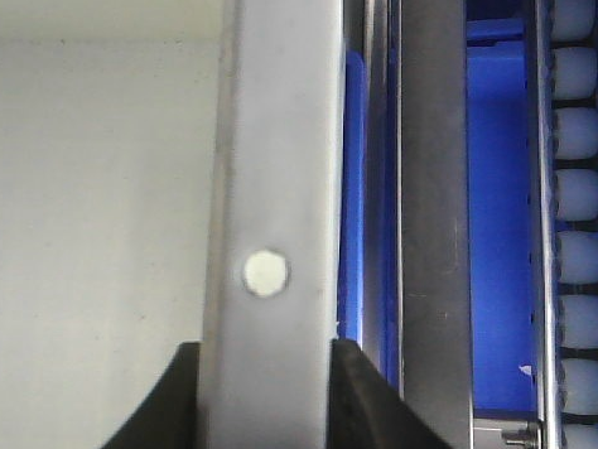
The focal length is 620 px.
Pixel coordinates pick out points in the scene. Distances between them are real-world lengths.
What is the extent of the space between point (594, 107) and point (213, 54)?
21.3 centimetres

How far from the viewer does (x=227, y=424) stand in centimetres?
8.4

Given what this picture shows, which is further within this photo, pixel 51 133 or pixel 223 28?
pixel 51 133

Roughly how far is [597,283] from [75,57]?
29.8 centimetres

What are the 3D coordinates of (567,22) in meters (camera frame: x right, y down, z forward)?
(0.151, -0.115, 0.364)

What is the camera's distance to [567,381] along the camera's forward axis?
0.333 m

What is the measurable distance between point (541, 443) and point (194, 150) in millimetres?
233

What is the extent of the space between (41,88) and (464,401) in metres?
0.261

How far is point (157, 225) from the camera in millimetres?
303

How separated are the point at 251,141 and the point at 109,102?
0.800 feet

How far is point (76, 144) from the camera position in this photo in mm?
310

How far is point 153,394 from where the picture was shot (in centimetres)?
9.6

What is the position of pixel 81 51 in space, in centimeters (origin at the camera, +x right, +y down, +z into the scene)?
(-11.1, -8.9, 31.5)

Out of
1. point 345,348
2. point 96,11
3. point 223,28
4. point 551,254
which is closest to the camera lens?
point 223,28

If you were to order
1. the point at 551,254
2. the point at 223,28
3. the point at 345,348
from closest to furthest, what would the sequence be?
the point at 223,28, the point at 345,348, the point at 551,254

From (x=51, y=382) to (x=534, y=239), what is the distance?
26.7cm

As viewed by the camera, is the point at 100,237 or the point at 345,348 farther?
the point at 100,237

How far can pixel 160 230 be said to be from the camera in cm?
30.2

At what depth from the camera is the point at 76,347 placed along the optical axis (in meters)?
0.298

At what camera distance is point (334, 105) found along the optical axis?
93 millimetres

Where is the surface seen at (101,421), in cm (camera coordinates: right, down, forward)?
(-9.4, 9.4, 29.4)

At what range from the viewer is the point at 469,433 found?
0.299 metres
